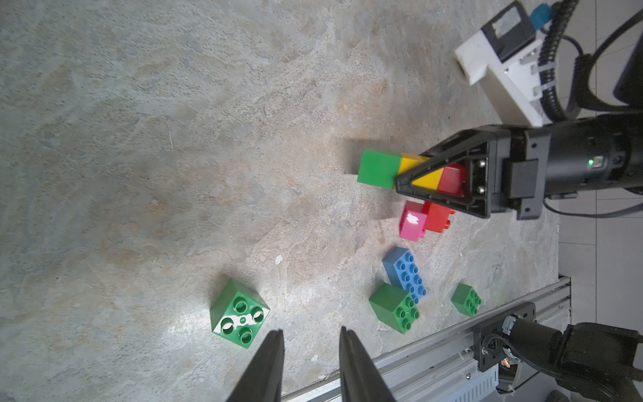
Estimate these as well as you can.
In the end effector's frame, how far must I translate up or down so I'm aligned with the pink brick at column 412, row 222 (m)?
The gripper should go 0.025 m down.
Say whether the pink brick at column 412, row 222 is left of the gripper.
no
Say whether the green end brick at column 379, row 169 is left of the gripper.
no
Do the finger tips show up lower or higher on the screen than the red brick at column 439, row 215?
The finger tips are lower in the image.
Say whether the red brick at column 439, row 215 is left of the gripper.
no
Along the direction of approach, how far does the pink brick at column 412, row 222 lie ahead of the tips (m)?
Something like 0.137 m.
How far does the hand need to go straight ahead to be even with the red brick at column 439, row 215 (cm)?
The red brick at column 439, row 215: 13.4 cm.
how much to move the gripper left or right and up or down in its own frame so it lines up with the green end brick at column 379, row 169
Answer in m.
You'd move 0.068 m right and 0.021 m up.
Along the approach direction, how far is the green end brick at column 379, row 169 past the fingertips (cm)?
It's 15.7 cm.
